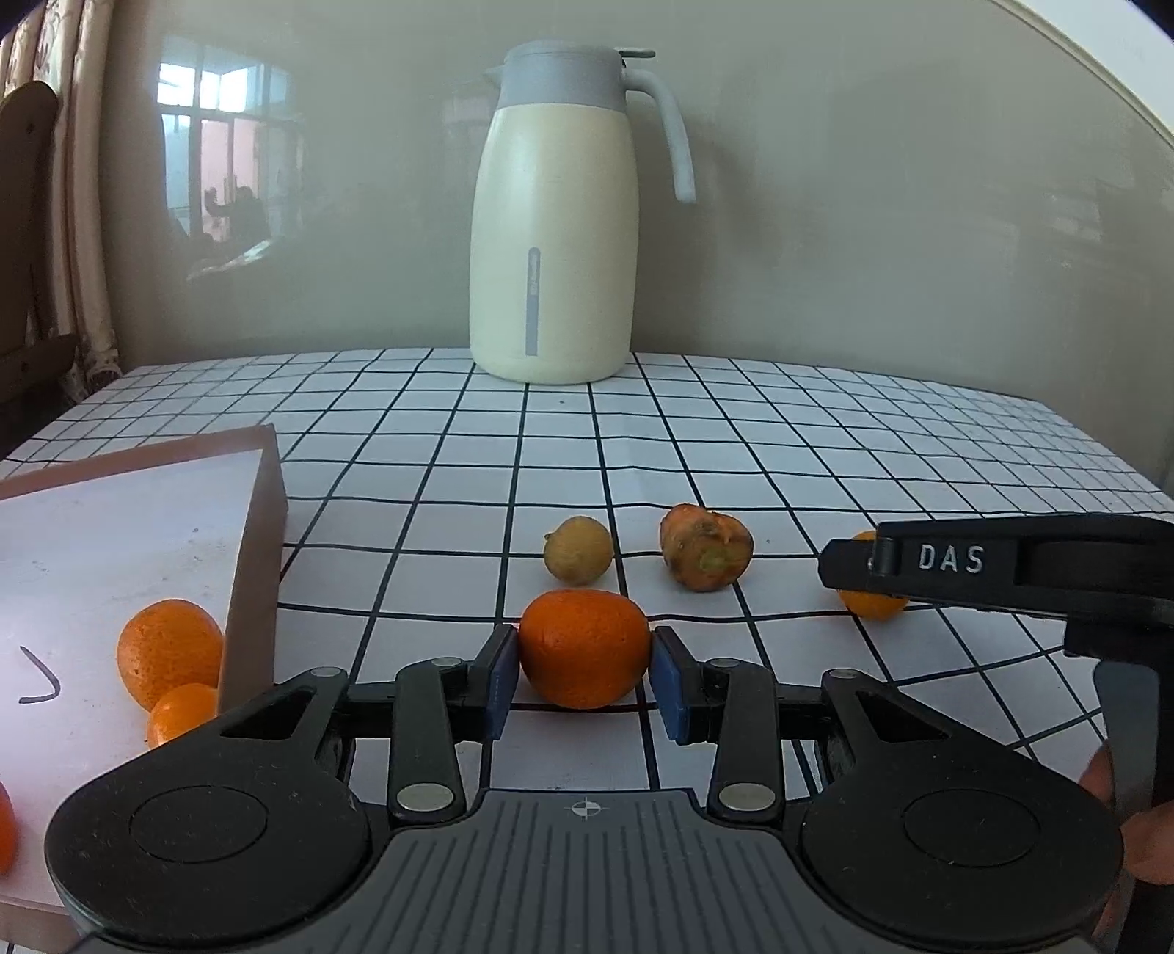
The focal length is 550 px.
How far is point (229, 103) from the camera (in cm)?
36.5
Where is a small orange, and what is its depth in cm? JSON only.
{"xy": [585, 643], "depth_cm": 13.3}
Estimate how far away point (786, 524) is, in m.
0.26
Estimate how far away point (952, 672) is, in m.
0.17
